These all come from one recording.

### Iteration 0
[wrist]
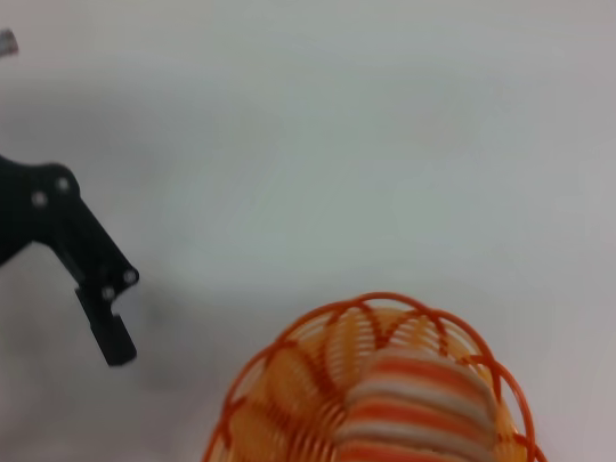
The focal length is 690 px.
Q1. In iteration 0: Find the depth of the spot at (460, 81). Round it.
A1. 44 cm

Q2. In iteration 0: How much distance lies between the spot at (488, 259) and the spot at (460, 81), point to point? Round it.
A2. 13 cm


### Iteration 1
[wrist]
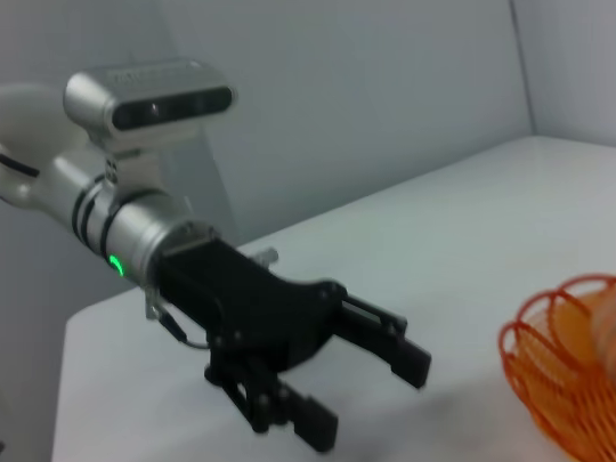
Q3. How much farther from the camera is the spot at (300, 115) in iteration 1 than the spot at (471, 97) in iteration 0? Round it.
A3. 36 cm

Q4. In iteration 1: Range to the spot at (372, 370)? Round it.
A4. 46 cm

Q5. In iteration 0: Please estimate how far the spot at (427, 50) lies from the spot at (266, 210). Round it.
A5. 17 cm

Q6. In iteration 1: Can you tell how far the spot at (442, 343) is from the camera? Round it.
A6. 47 cm

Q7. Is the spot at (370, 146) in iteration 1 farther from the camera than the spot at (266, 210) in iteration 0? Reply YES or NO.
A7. YES

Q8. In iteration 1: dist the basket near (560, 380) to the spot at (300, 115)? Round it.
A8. 49 cm

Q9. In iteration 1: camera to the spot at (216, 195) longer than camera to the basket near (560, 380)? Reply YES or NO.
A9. YES

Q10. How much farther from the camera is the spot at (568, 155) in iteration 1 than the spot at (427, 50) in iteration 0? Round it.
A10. 30 cm

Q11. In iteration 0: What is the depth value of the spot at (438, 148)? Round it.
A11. 41 cm

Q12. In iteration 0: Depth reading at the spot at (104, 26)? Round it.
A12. 41 cm

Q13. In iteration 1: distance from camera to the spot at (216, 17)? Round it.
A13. 74 cm

